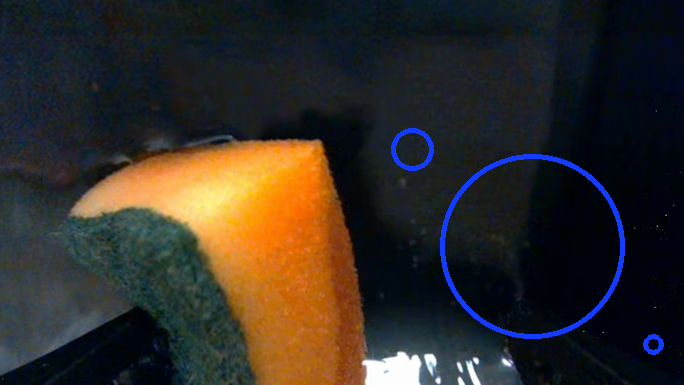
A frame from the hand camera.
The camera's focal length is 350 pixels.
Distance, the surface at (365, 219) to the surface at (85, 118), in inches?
3.0 in
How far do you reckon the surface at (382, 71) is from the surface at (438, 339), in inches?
3.0 in
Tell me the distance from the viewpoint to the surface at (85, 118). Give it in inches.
3.5 in
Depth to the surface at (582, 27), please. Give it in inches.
3.6 in
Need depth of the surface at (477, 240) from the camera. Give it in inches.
3.9 in
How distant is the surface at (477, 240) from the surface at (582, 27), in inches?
2.5 in
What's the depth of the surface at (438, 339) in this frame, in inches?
4.0 in
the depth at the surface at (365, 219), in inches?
3.8 in
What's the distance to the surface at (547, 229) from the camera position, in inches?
3.9 in
